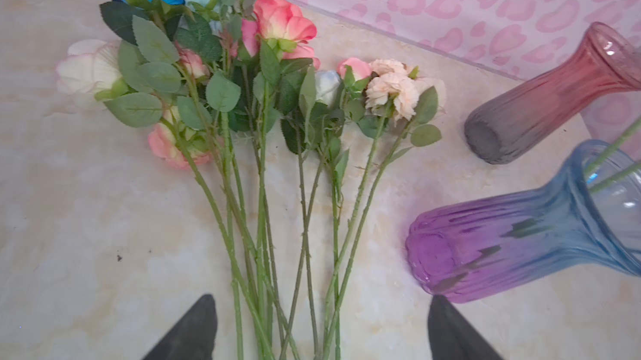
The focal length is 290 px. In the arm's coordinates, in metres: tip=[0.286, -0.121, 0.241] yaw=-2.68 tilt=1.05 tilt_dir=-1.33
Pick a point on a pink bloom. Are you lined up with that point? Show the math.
Pink bloom: pixel (283, 24)
Going straight down, the gripper lands at: (234, 326)
Error right in the image ≈ 0.010 m
Error up in the image ≈ 0.311 m
Image right, in the arm's axes = (cos(yaw), sin(yaw)) = (cos(-2.68), sin(-2.68)) = (-0.895, -0.445)
Image up, in the arm's axes = (-sin(yaw), cos(yaw)) = (0.445, -0.895)
Move = error right · image right + error up · image up = 0.010 · (-0.895, -0.445) + 0.311 · (0.445, -0.895) = (0.129, -0.283) m
Goal = tip + move = (0.286, -0.121) + (0.129, -0.283) = (0.415, -0.404) m
Length of the move = √(0.129² + (-0.283)²) = 0.311 m
Lined up (within 0.02 m)? 0.311 ≥ 0.02, so no
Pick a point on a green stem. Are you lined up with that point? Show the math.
Green stem: pixel (611, 150)
Going straight down, the gripper lands at: (234, 326)
Error right in the image ≈ 0.248 m
Error up in the image ≈ 0.107 m
Image right, in the arm's axes = (cos(yaw), sin(yaw)) = (cos(-2.68), sin(-2.68)) = (-0.895, -0.445)
Image up, in the arm's axes = (-sin(yaw), cos(yaw)) = (0.445, -0.895)
Move = error right · image right + error up · image up = 0.248 · (-0.895, -0.445) + 0.107 · (0.445, -0.895) = (-0.174, -0.206) m
Goal = tip + move = (0.286, -0.121) + (-0.174, -0.206) = (0.112, -0.327) m
Length of the move = √((-0.174)² + (-0.206)²) = 0.270 m
Lined up (within 0.02 m)? 0.270 ≥ 0.02, so no
